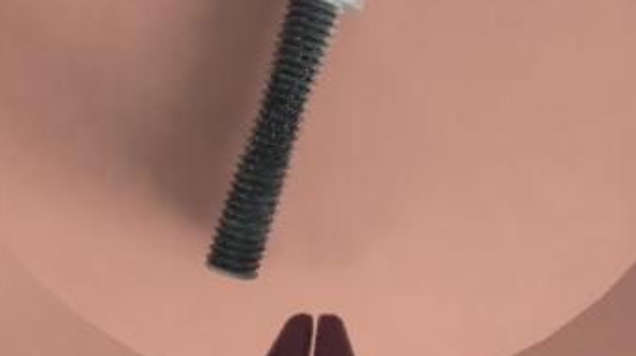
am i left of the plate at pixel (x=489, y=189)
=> Yes.
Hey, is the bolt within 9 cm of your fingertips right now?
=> Yes.
